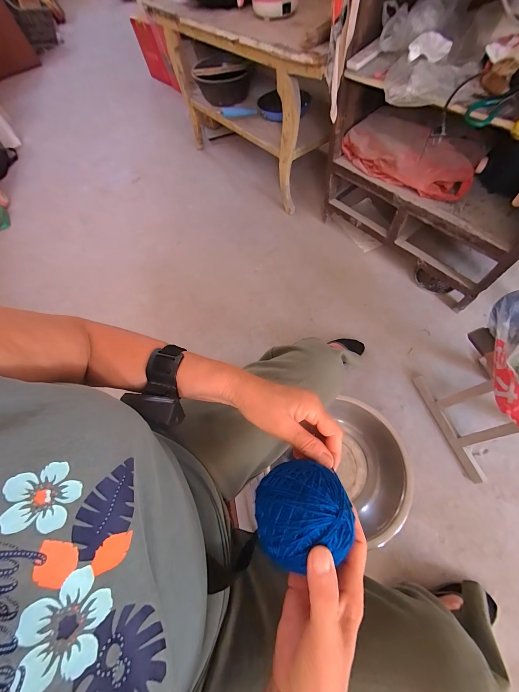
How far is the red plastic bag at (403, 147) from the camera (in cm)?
75.7
